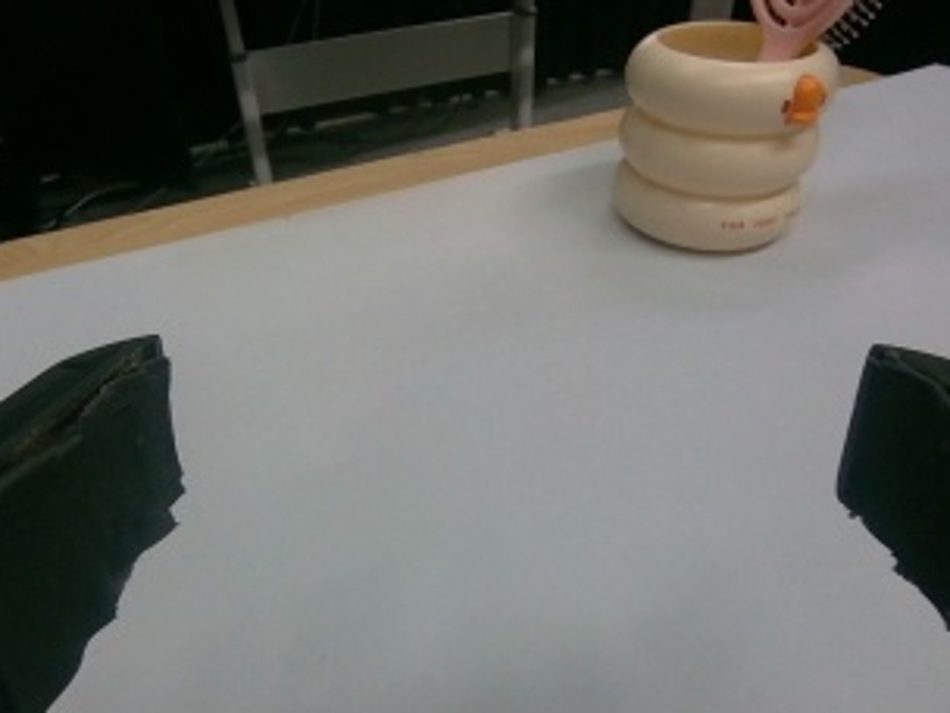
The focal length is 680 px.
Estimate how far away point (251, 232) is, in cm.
40.2
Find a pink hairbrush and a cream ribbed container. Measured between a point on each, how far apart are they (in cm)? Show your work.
Pink hairbrush: pixel (814, 1), depth ≈ 31.7 cm
Cream ribbed container: pixel (717, 129), depth ≈ 32.0 cm
Offset in the image plane ≈ 7.5 cm
Depth offset = 32.0 - 31.7 = 0.3 cm
Straight-line distance = √(offset in the image plane² + depth offset²) = √(7.5² + 0.3²) = 7.5 cm
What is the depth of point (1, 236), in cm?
134.1
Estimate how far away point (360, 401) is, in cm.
28.0
